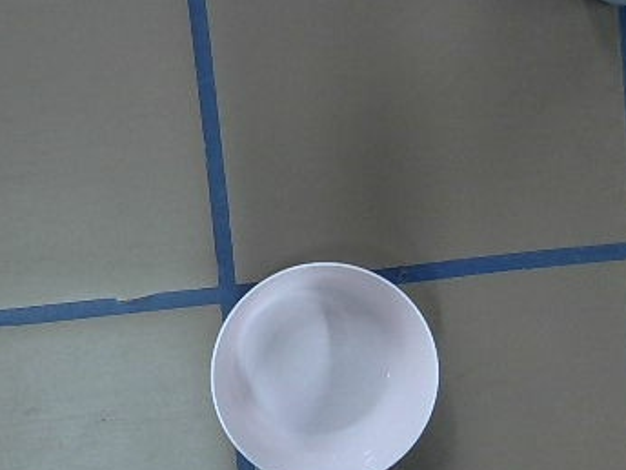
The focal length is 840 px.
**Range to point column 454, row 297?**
0.484 m.

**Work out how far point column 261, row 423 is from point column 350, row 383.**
0.055 m.

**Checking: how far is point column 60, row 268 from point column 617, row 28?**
0.339 m.

